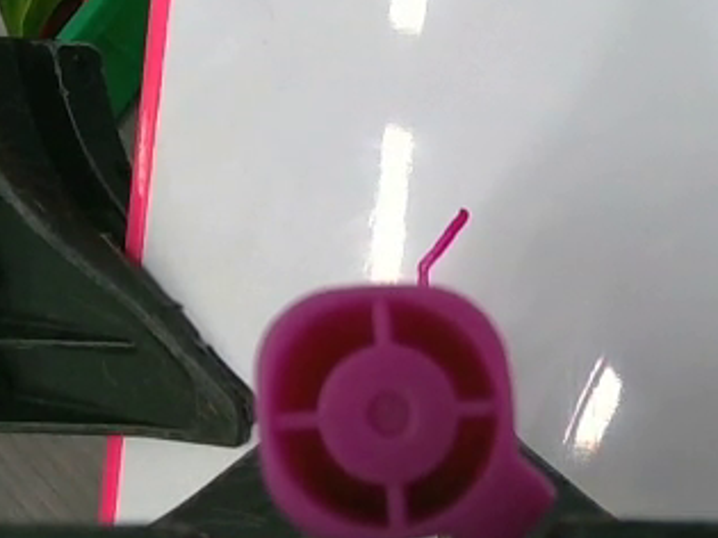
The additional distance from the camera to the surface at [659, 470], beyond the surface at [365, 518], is 10.6cm.
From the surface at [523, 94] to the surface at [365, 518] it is 12.4cm.
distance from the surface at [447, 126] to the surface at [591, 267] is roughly 4.1cm
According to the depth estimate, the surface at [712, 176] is 15.6cm from the camera.
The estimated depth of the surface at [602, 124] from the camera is 16.5cm.
